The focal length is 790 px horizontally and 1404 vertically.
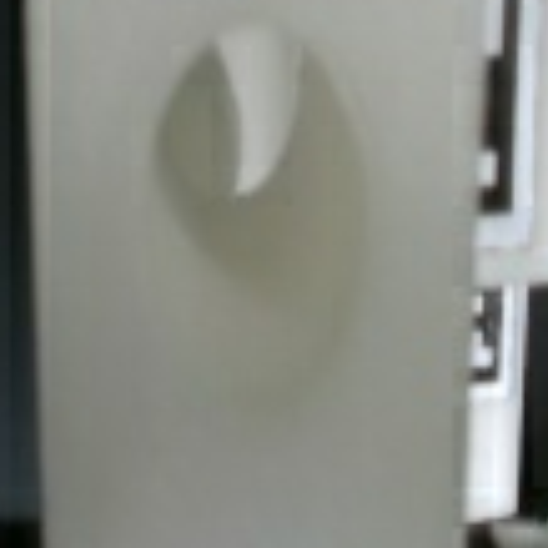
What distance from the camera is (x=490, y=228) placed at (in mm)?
106

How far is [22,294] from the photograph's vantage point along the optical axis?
20.4 centimetres

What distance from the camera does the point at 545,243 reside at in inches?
4.26

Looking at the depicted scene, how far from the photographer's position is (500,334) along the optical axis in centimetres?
19.7

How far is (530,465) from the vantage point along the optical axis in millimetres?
239

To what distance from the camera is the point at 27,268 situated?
20.3cm

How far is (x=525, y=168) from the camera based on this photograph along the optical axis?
4.16 inches

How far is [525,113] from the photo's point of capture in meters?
0.104

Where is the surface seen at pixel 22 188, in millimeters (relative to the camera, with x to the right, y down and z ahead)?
(-65, -12, 199)

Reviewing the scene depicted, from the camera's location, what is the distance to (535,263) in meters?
0.108
